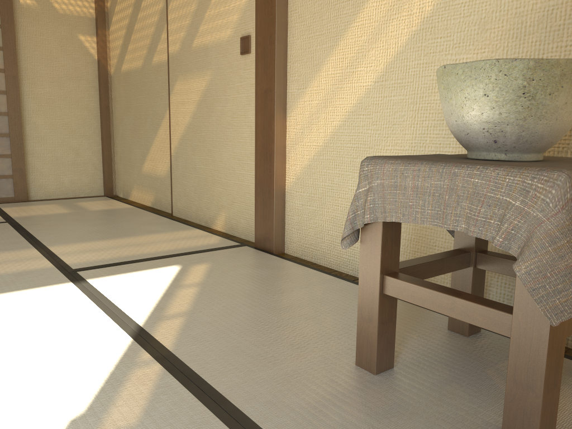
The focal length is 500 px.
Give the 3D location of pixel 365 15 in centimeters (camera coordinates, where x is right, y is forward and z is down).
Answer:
(34, 212, -85)

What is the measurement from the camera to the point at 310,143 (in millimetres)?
2486

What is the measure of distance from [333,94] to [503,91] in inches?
50.6

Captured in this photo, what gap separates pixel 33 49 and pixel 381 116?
3682 mm

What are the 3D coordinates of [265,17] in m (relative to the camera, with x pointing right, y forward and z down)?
(-0.11, 2.56, -1.02)

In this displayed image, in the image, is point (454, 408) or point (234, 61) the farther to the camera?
point (234, 61)

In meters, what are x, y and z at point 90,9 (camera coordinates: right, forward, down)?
(-1.84, 4.65, -1.93)

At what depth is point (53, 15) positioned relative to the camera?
4.48 m

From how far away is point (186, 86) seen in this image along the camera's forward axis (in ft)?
11.5

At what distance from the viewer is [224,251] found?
272 cm

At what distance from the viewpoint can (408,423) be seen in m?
1.14

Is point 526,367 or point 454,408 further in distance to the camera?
point 454,408

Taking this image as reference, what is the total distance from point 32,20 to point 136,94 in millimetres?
1143

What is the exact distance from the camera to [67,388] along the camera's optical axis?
49.8 inches

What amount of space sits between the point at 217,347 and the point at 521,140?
3.35 feet

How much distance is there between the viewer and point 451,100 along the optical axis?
1.20 meters

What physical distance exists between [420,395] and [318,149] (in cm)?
143

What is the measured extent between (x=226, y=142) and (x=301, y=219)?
2.83ft

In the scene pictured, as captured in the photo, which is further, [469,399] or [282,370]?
[282,370]

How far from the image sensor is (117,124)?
4774 millimetres

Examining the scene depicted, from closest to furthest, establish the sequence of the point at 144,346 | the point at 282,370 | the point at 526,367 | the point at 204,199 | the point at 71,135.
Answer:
the point at 526,367 → the point at 282,370 → the point at 144,346 → the point at 204,199 → the point at 71,135

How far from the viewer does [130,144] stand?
4.54m

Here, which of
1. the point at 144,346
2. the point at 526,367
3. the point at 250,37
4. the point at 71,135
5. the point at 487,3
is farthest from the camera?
the point at 71,135
